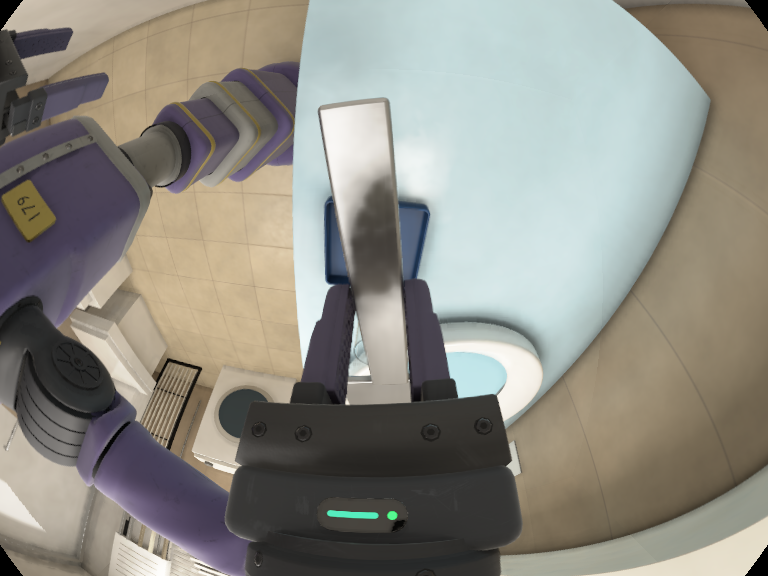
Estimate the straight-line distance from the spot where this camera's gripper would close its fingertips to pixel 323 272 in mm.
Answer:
296

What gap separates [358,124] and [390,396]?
0.174 m

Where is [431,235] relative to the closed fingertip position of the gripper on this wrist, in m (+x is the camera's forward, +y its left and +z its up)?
(0.241, -0.067, 0.075)

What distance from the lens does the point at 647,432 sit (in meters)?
0.307

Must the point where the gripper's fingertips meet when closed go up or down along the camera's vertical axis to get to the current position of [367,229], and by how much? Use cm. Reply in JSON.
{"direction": "up", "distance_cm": 2.6}

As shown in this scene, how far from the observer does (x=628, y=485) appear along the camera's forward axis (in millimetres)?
297

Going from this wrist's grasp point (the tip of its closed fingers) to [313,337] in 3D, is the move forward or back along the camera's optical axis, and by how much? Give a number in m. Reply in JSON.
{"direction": "back", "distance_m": 0.029}

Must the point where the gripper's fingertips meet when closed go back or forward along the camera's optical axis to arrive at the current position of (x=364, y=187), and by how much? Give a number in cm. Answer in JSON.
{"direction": "back", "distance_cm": 3.6}

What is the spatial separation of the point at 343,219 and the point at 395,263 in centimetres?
2.8

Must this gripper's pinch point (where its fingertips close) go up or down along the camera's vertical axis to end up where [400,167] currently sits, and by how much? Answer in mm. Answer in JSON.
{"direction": "up", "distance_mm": 148}

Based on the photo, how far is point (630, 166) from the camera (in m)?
0.277

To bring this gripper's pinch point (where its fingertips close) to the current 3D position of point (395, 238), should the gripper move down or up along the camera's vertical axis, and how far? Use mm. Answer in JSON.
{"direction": "up", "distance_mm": 23}

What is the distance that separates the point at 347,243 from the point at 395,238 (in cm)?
1.9

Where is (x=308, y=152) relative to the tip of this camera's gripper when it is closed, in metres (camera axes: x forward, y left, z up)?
(0.168, 0.088, 0.166)

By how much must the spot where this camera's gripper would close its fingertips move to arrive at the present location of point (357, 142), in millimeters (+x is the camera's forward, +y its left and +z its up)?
(-47, 6, 52)

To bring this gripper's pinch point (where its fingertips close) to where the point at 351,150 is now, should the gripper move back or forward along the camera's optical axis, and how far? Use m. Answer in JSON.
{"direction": "back", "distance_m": 0.045}

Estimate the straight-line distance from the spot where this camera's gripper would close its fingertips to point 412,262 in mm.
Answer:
272

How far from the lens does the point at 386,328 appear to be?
0.139 meters

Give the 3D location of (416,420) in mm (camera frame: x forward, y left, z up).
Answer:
(62, -8, -32)

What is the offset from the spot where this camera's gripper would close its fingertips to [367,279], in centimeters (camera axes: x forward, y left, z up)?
(-1.0, 0.5, 0.7)
